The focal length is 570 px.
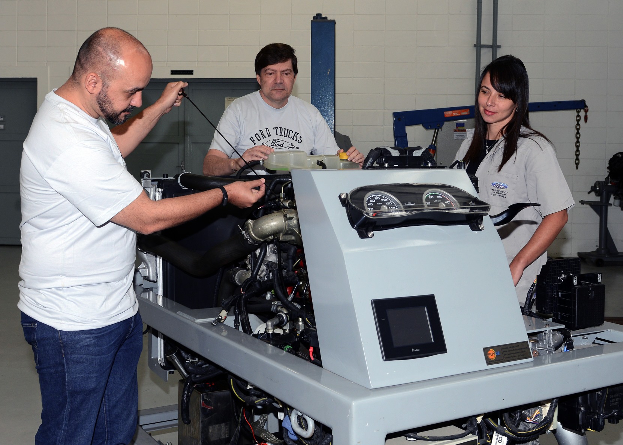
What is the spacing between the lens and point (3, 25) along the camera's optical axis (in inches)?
286

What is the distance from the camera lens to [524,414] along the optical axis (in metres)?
1.39

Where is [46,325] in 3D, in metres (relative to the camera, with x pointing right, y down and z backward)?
(-0.68, 0.26, -1.45)

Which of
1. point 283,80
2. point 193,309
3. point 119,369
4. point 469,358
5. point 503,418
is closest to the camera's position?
point 469,358

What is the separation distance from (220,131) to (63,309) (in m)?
1.18

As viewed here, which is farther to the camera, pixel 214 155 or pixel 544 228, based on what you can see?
pixel 214 155

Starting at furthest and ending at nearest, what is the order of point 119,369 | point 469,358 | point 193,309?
1. point 193,309
2. point 119,369
3. point 469,358

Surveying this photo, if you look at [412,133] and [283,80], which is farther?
[412,133]

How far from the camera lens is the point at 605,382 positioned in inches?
51.8

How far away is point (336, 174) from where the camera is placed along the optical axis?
123 cm

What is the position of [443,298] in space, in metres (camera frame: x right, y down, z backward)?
(0.28, 0.16, -1.18)

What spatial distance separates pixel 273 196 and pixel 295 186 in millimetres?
341

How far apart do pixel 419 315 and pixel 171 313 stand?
88 centimetres

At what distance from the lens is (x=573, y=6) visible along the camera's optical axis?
7.11 meters

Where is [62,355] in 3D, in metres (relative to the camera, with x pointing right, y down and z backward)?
(-0.64, 0.34, -1.45)

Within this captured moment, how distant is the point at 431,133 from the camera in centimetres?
704

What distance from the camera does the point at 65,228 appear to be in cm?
144

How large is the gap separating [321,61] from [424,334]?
133 inches

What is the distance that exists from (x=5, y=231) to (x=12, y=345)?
4.23m

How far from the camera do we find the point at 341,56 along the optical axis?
7.00 meters

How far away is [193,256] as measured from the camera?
6.23 ft

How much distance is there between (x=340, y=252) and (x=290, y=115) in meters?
1.58
